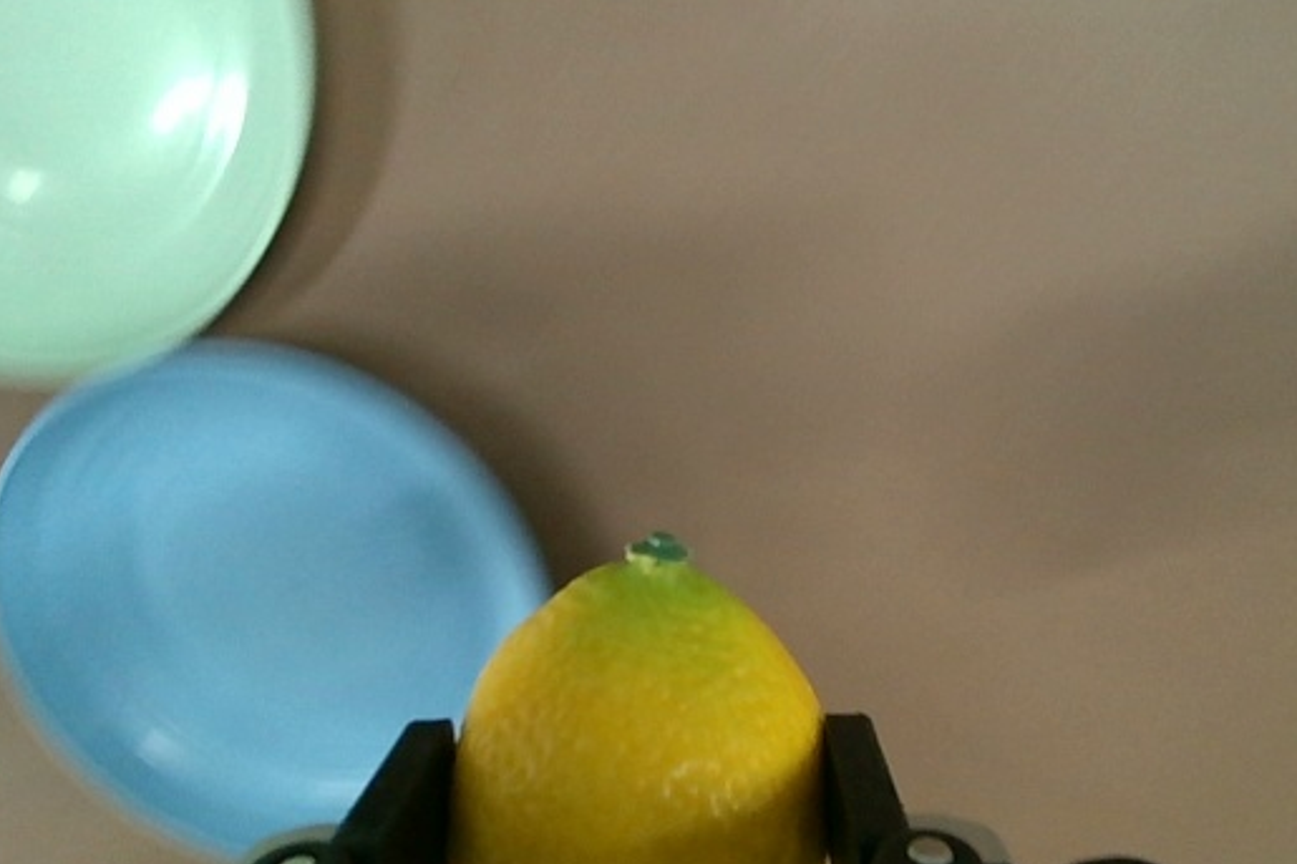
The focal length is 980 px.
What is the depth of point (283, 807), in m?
0.357
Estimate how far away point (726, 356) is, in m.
0.300
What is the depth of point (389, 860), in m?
0.121
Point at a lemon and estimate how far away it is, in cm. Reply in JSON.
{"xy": [638, 842], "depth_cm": 12.6}
